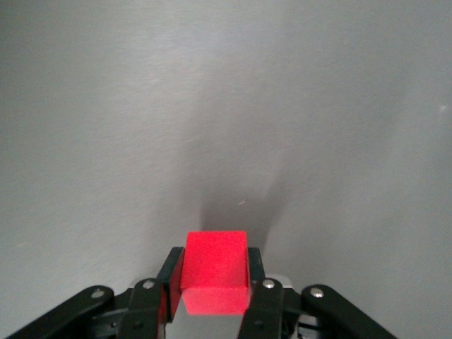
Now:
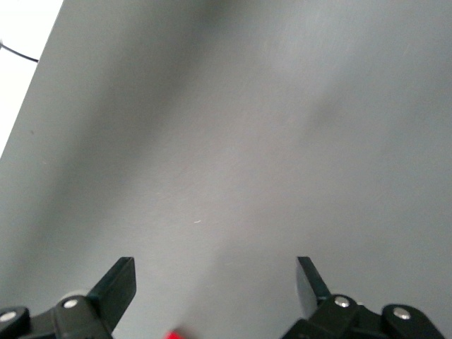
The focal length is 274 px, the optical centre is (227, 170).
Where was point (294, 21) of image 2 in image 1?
[63, 191]
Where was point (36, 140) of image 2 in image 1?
out of view
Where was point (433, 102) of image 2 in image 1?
[309, 254]
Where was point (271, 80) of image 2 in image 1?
[59, 292]
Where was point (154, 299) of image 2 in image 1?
out of view
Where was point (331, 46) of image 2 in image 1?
[136, 216]
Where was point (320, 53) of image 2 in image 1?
[122, 229]
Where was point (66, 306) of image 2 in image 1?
on the gripper
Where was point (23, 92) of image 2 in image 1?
out of view
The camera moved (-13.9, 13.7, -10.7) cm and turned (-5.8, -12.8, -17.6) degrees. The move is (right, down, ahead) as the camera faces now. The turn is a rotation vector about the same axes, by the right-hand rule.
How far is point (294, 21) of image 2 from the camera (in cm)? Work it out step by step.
In image 1: (63, 191)
Lens distortion: small
Corrected for the turn = (63, 191) rotated by (5.8, 12.8, 17.6) degrees = (141, 126)
Parallax in x = 141 − 294 = -153 px
Pixels from centre = 141 − 227 = -86 px
Depth = (focal length × move right − pixels from centre × move ahead) ÷ parallax = (274 × (-13.9) − (-86) × (-10.7)) ÷ (-153) = (-3808.6 − 920.2) ÷ (-153) = -4728.8 ÷ (-153) = 30.9 cm
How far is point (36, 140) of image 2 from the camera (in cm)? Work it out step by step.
In image 1: out of view, so can't triangulate
Estimated depth ≈ 39.2 cm
